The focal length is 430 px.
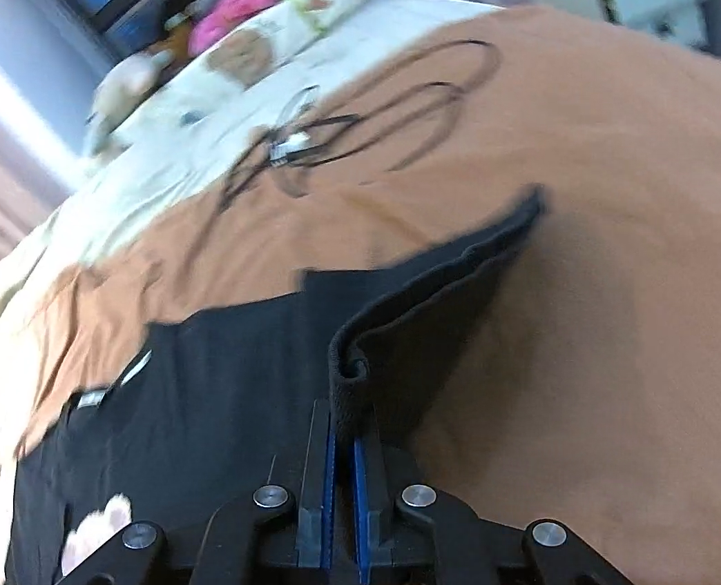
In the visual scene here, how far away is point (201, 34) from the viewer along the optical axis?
124.4cm

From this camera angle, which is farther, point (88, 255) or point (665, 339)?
point (88, 255)

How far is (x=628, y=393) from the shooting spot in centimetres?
14.8

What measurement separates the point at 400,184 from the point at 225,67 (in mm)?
1082

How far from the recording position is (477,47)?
434 mm

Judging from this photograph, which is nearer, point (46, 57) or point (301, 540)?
point (301, 540)

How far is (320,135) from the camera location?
19.57 inches

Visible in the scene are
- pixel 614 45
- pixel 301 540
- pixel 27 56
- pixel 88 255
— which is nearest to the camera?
pixel 301 540

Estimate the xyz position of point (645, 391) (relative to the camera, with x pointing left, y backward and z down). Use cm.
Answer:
(-11.5, -14.4, 3.9)

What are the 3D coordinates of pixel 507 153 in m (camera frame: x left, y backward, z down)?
(-0.101, -0.276, -0.096)

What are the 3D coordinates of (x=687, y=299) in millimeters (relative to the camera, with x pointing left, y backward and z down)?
(-146, -153, 2)

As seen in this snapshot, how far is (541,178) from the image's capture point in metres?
0.24

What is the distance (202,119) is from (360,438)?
1277mm

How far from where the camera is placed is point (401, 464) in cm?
8.7

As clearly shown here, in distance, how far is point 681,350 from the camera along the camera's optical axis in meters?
0.14

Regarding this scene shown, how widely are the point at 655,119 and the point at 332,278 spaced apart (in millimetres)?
243

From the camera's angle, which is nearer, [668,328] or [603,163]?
[668,328]

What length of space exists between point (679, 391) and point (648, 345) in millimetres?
26

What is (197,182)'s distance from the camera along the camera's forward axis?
790mm

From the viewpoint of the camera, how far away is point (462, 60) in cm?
43.1

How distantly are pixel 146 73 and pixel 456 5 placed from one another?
3.215ft

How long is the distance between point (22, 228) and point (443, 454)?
5.267 feet

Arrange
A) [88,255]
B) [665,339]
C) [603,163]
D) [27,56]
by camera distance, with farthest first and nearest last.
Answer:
[27,56], [88,255], [603,163], [665,339]
